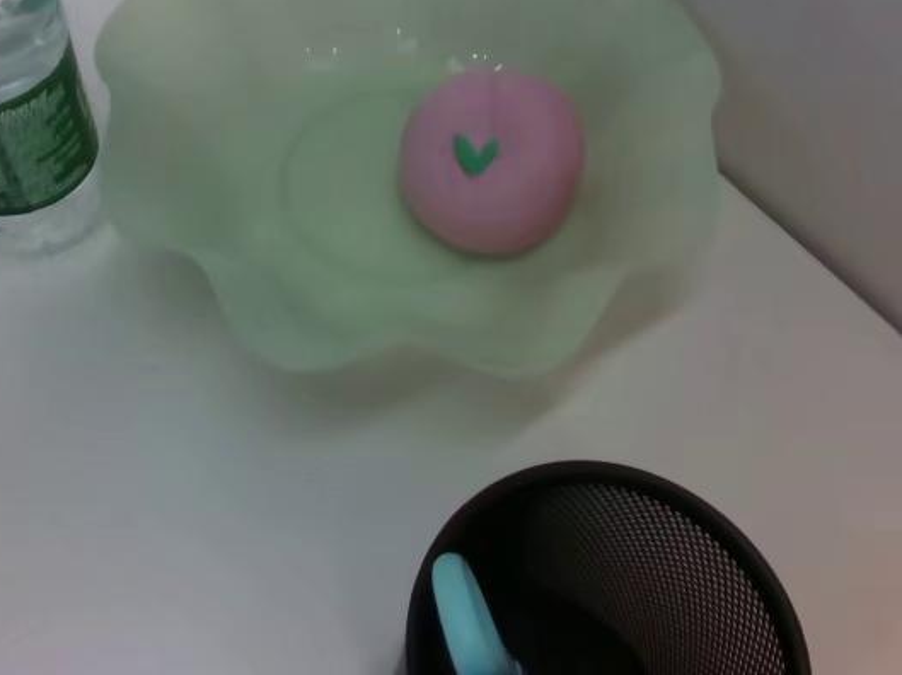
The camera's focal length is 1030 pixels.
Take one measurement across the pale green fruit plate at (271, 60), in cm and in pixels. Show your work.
Actual span ≈ 19.9 cm
Opposite edges: (111, 119), (710, 134)
Span in the image = √((710 - 111)² + (134 - 119)²) = 599 px
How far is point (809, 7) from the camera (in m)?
0.336
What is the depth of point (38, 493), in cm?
32.8
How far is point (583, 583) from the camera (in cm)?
27.1
